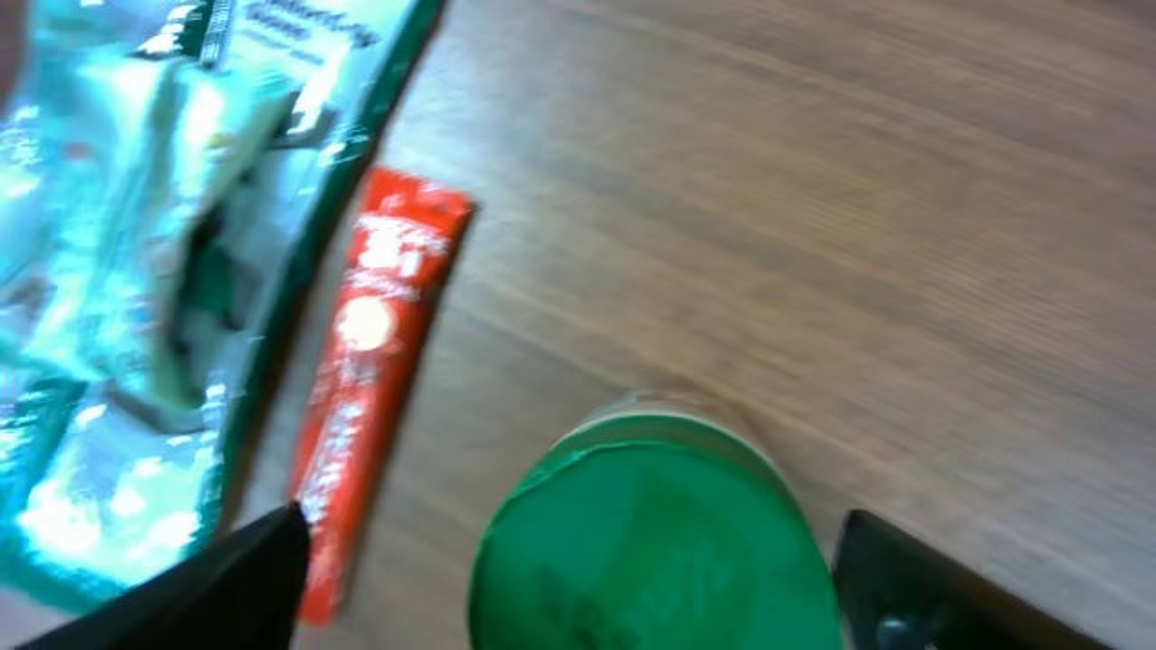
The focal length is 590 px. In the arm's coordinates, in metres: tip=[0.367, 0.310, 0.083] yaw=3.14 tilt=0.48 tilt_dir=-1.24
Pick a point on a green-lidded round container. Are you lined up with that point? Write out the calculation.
Green-lidded round container: at (652, 540)
Where the gripper would land: (577, 527)
Offset right in the image ≈ 0.013 m
Offset up in the image ≈ -0.002 m
Image right, in the arm's axes = (cos(yaw), sin(yaw)) = (cos(3.14), sin(3.14)) = (-1.000, 0.002)
Image up, in the arm's axes = (-sin(yaw), cos(yaw)) = (-0.002, -1.000)
Move = offset right × image right + offset up × image up = 0.013 × (-1.000, 0.002) + (-0.002) × (-0.002, -1.000) = (-0.013, 0.002) m
New position = tip + move = (0.367, 0.310) + (-0.013, 0.002) = (0.354, 0.312) m
Distance to move = √((-0.013)² + 0.002²) = 0.013 m
Lined up (within 0.02 m)? 0.013 < 0.02, so yes
